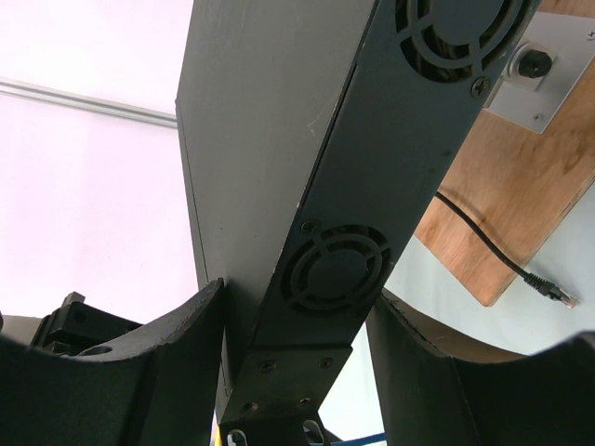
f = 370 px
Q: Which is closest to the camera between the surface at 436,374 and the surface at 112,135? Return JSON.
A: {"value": "surface at 436,374"}
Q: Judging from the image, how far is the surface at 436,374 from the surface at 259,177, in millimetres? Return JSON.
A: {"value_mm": 84}
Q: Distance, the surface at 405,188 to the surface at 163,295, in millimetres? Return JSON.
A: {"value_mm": 953}
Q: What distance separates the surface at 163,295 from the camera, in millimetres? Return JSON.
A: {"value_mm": 949}
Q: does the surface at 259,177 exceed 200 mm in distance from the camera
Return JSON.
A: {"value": false}
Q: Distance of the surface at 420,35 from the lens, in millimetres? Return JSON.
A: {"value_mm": 80}
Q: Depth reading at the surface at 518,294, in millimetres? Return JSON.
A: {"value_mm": 355}
